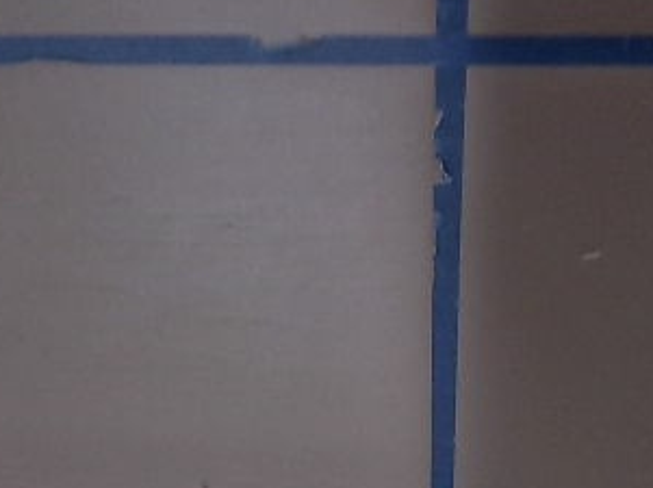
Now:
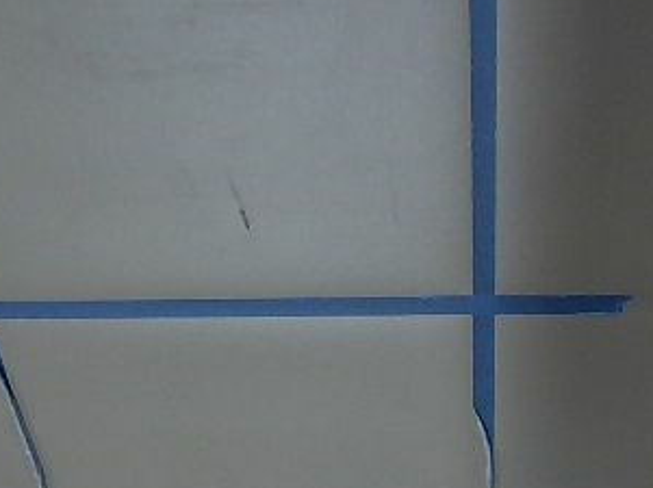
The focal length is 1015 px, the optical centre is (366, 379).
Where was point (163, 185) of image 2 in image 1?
[127, 461]
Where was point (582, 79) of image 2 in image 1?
[539, 399]
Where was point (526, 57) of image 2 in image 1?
[485, 379]
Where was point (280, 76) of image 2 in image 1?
[245, 380]
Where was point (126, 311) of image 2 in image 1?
out of view
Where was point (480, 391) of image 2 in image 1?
out of view
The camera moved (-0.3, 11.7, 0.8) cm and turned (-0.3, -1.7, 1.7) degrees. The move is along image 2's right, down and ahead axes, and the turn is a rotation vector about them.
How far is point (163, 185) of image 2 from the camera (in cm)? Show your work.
In image 1: (127, 461)
Lens distortion: small
Corrected for the turn = (127, 461) rotated by (0.3, 1.7, -1.7) degrees = (161, 462)
Shift in y = 462 - 185 = 277 px
Pixels from centre = 462 - 379 = 83 px
Depth = (focal length * move down - pixels from centre * move ahead) / shift = (1015 * 11.7 - 83 * 0.8) / 277 = (11875.5 - 66.4) / 277 = 11809.1 / 277 = 42.6 cm
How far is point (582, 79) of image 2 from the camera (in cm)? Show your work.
In image 1: (539, 399)
Lens distortion: small
Corrected for the turn = (539, 399) rotated by (0.3, 1.7, -1.7) degrees = (571, 388)
Shift in y = 388 - 79 = 309 px
Pixels from centre = 388 - 379 = 9 px
Depth = (focal length * move down - pixels from centre * move ahead) / shift = (1015 * 11.7 - 9 * 0.8) / 309 = (11875.5 - 7.2) / 309 = 11868.3 / 309 = 38.4 cm
